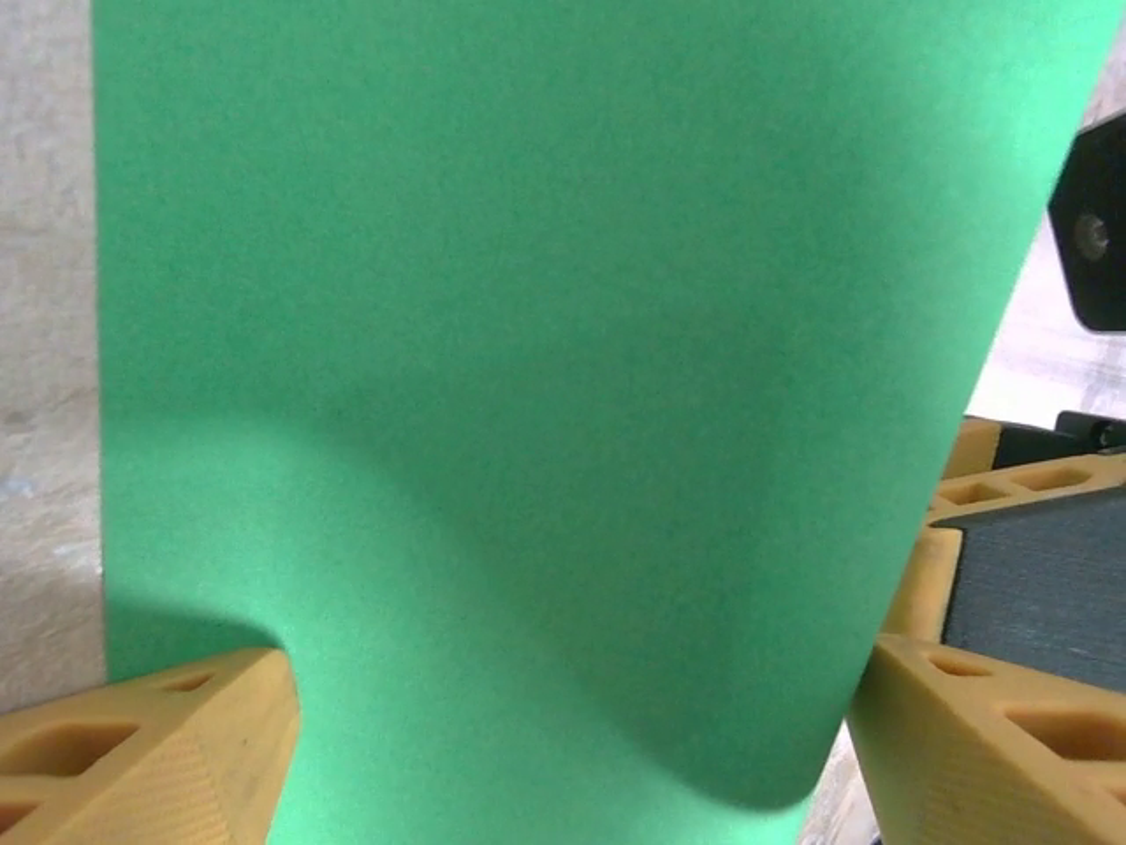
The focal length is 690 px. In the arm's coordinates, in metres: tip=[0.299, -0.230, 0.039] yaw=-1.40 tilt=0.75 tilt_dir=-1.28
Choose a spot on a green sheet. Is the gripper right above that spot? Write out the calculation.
Green sheet: at (546, 335)
Going straight down, the gripper lands at: (561, 668)
Gap right in the picture ≈ 0.000 m
Gap up in the picture ≈ 0.047 m
Picture right, in the arm's axes = (cos(yaw), sin(yaw)) = (cos(-1.40), sin(-1.40)) = (0.170, -0.985)
Picture up, in the arm's axes = (-sin(yaw), cos(yaw)) = (0.985, 0.170)
Move = gap right · picture right + gap up · picture up = 0.000 · (0.170, -0.985) + 0.047 · (0.985, 0.170) = (0.046, 0.008) m
New position = tip + move = (0.299, -0.230) + (0.046, 0.008) = (0.345, -0.222) m
Distance to move = √(0.046² + 0.008²) = 0.047 m
Lined up (within 0.02 m)? 0.047 ≥ 0.02, so no
